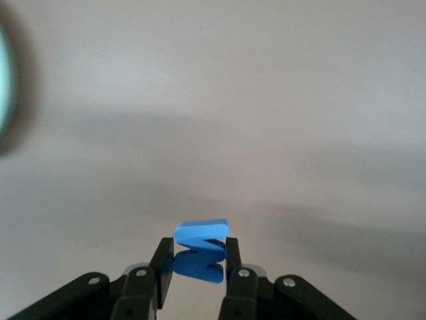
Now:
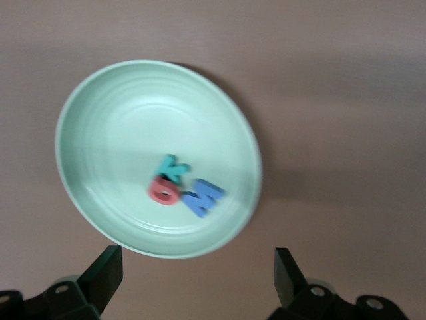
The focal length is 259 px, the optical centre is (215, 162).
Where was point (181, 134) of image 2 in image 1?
out of view
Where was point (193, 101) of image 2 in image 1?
out of view
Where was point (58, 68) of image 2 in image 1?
out of view
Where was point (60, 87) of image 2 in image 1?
out of view
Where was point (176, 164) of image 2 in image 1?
out of view
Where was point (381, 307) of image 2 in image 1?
on the gripper
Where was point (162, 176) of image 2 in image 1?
out of view
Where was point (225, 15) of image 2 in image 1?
out of view
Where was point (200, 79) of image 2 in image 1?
out of view
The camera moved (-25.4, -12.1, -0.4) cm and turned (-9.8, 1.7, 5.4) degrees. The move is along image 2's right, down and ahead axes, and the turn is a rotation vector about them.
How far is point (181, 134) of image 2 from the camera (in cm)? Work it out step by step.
Match in image 1: out of view, so can't triangulate
Depth by eye ≈ 24.9 cm
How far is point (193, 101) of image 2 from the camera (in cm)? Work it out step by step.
Match in image 1: out of view, so can't triangulate
Depth by eye ≈ 23.4 cm
